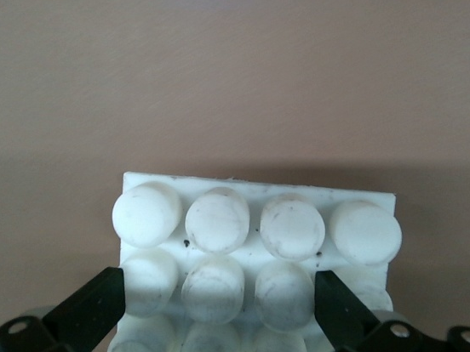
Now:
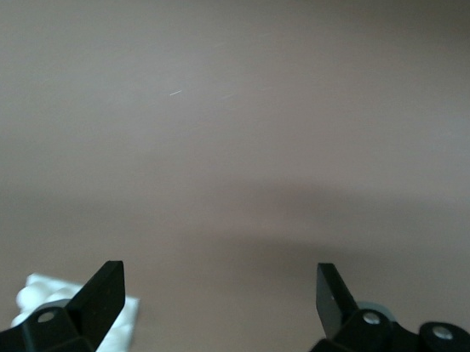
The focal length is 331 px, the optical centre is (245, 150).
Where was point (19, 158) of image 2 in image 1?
out of view
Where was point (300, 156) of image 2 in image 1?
out of view
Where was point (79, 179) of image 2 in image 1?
[41, 24]
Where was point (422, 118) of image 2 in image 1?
out of view
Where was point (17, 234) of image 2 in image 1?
out of view
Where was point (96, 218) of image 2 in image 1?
[92, 110]
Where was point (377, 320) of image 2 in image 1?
on the gripper
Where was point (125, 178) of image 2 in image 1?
[146, 5]
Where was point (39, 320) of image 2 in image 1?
on the gripper
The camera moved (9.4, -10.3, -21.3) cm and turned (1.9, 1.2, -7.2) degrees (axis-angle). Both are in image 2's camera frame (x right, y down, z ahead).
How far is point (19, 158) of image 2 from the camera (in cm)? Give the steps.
Same point in image 1: out of view, so can't triangulate
Depth by eye ≈ 37.5 cm
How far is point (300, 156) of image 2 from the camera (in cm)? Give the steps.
Same point in image 1: out of view, so can't triangulate
Depth by eye ≈ 36.5 cm
